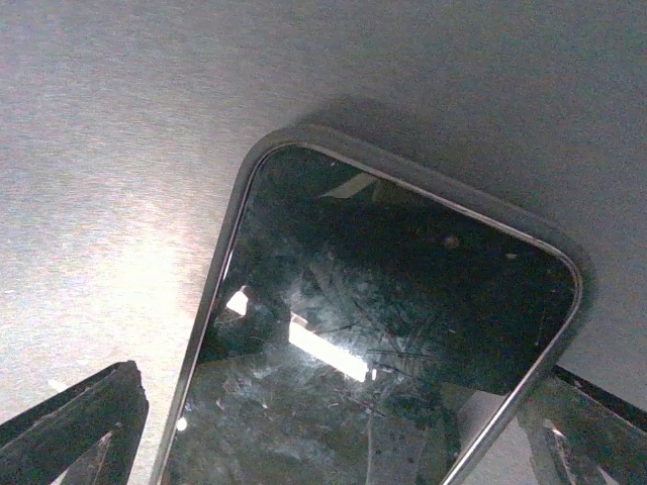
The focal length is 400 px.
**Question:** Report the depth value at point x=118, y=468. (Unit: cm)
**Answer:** Close to 8 cm.

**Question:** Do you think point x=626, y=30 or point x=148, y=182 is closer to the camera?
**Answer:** Point x=626, y=30 is nearer.

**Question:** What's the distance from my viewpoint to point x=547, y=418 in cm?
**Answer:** 8 cm from the camera.

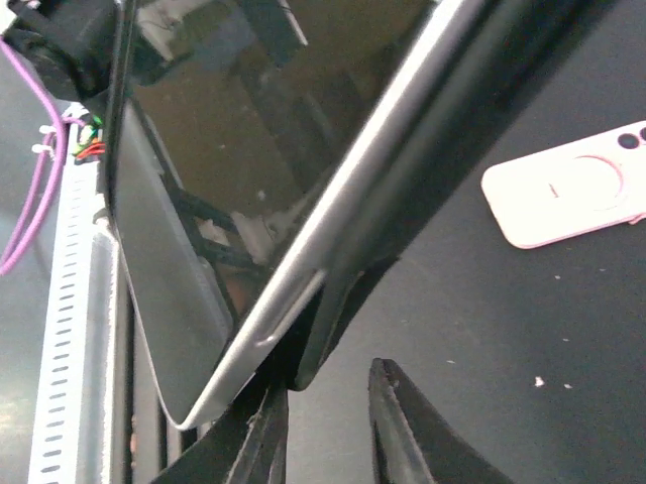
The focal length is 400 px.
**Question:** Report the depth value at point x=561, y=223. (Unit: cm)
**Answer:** Close to 30 cm.

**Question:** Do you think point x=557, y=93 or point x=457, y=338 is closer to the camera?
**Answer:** Point x=457, y=338 is nearer.

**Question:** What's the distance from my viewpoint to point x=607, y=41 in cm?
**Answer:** 37 cm from the camera.

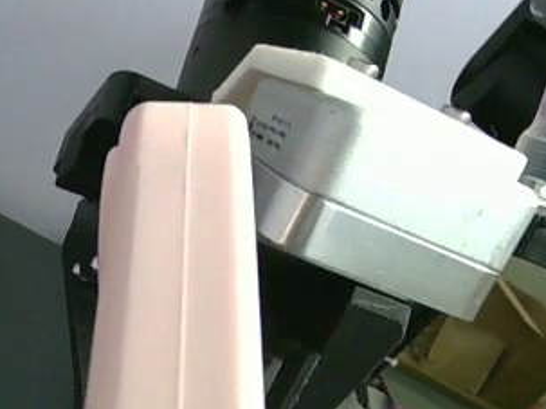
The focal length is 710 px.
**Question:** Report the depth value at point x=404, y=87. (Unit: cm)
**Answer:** Close to 73 cm.

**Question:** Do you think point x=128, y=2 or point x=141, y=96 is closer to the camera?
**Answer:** Point x=141, y=96 is nearer.

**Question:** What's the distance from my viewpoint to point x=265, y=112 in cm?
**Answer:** 14 cm from the camera.

